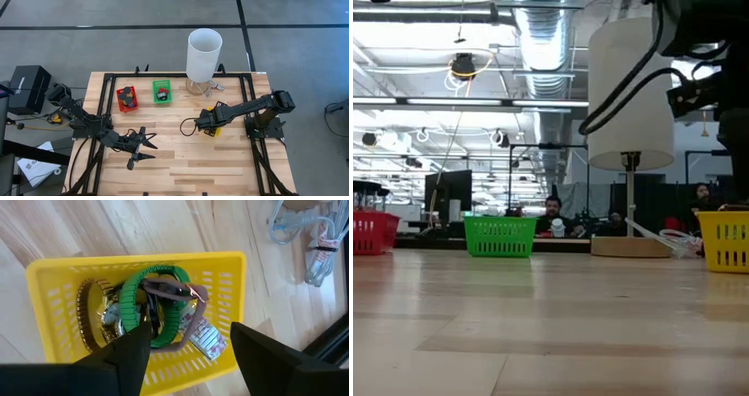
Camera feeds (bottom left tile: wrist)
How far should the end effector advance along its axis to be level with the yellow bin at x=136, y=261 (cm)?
2.3
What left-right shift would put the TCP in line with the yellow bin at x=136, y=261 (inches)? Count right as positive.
-1.4
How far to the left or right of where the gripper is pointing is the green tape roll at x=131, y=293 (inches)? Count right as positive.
-1.7
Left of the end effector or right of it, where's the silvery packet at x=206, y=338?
right
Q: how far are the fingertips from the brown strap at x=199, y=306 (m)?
0.029
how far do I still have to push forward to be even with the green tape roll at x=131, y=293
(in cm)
2.5
